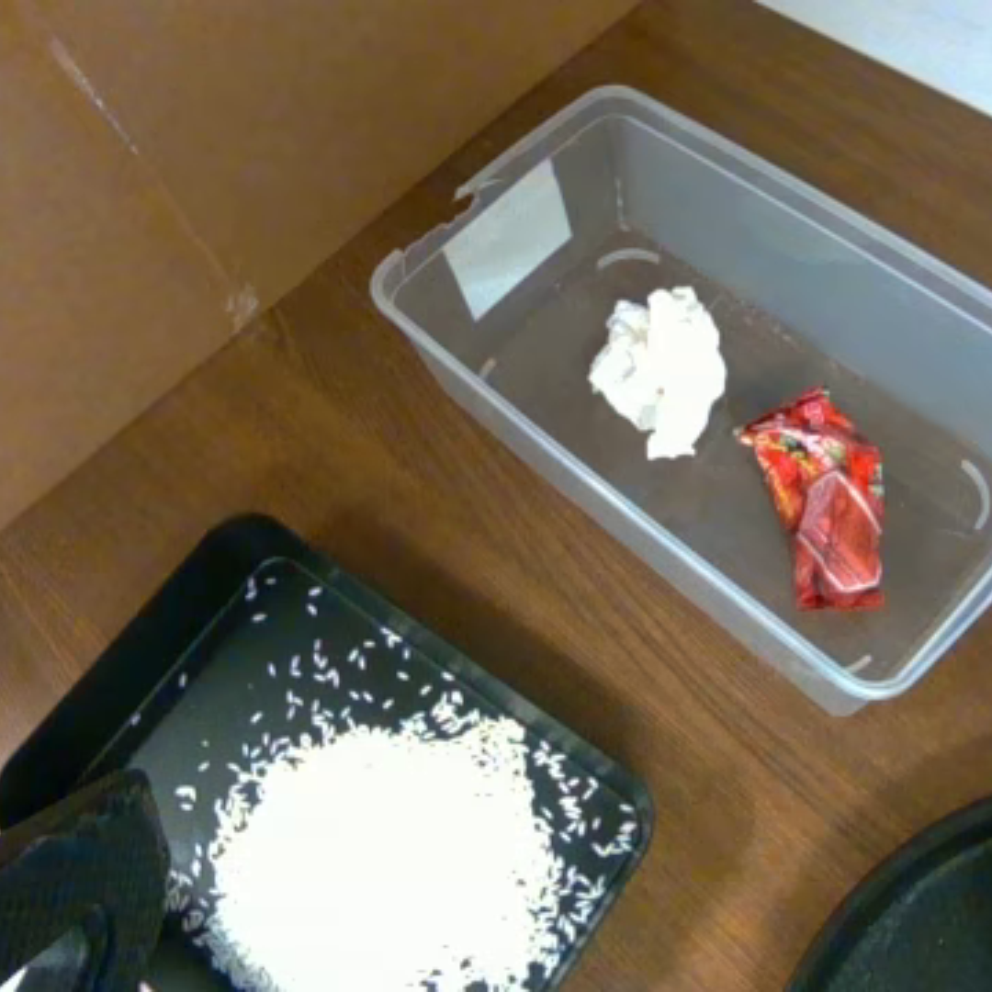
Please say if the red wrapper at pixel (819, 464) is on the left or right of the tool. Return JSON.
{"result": "right"}
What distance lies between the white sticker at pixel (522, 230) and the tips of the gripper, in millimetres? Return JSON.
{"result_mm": 449}
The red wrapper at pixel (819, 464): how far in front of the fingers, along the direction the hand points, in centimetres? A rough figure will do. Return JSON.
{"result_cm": 34}
